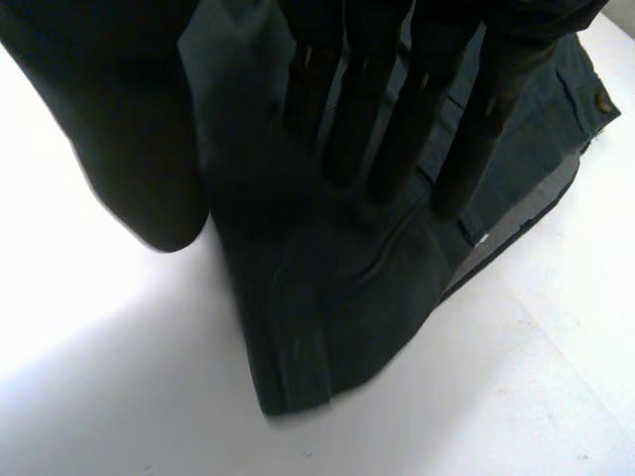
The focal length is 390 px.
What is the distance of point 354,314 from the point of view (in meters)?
0.172

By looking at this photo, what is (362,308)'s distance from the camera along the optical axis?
17.4cm

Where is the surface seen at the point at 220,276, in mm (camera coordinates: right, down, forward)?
(-39, 17, 162)

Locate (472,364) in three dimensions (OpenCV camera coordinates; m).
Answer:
(0.074, 0.060, 0.181)

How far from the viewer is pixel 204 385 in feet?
0.461

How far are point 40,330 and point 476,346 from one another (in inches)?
7.15

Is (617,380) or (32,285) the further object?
(617,380)

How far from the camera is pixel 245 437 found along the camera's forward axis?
0.137 meters

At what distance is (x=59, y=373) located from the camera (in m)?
0.130

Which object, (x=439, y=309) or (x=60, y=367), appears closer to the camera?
(x=60, y=367)

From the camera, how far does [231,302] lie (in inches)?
6.21

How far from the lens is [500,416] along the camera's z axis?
172 millimetres

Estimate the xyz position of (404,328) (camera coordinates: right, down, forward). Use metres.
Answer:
(0.041, 0.043, 0.178)

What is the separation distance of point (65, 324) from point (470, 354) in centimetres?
17.0

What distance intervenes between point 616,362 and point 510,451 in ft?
0.312

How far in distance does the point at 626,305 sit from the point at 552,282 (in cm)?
5.4

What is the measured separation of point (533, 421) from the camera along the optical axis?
176mm

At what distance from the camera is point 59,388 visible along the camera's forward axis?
0.128 metres

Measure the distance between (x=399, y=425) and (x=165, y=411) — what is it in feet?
0.293

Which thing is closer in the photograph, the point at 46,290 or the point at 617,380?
the point at 46,290

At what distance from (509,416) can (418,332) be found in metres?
0.054
